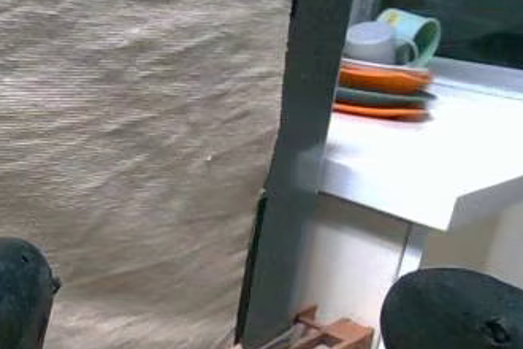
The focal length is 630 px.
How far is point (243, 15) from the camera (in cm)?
37.5
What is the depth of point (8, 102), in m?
0.287
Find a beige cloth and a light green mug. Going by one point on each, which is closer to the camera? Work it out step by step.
Beige cloth: pixel (27, 46), depth ≈ 28.6 cm
Light green mug: pixel (416, 29), depth ≈ 90.1 cm
Comparison: 28.6 < 90.1
Closer: beige cloth
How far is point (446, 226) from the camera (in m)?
0.544
